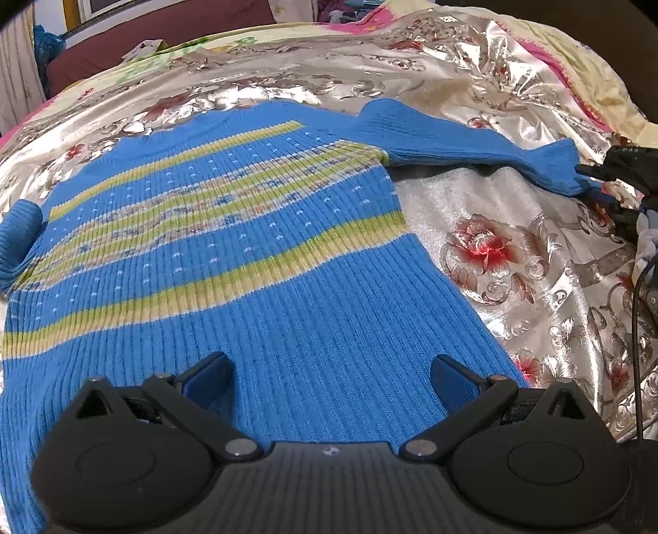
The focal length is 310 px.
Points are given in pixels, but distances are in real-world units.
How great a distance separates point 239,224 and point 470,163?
0.205 metres

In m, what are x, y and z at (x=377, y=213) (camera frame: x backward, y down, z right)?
(-0.201, -0.048, 0.031)

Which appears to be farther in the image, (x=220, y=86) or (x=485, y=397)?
(x=220, y=86)

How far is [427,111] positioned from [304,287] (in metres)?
0.299

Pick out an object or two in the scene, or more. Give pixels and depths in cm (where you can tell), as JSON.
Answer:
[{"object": "small blue knit sweater", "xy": [230, 255], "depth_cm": 18.4}, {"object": "black cable", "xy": [634, 329]}, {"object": "shiny floral cloth", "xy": [514, 263], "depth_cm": 18.1}]

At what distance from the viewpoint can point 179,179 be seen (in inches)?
8.93

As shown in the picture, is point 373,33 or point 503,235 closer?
point 503,235

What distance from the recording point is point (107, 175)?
23.8cm

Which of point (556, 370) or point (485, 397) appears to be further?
point (556, 370)

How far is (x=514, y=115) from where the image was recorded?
13.57 inches

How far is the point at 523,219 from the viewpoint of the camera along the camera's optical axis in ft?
0.659

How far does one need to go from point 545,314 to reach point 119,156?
40.7cm

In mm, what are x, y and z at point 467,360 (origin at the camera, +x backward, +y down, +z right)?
(-141, 38, 69)

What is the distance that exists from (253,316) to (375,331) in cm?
6.3

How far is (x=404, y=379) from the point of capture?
136mm

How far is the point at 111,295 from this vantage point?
161mm

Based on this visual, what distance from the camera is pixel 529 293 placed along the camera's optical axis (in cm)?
16.6

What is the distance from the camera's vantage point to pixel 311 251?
0.183 meters
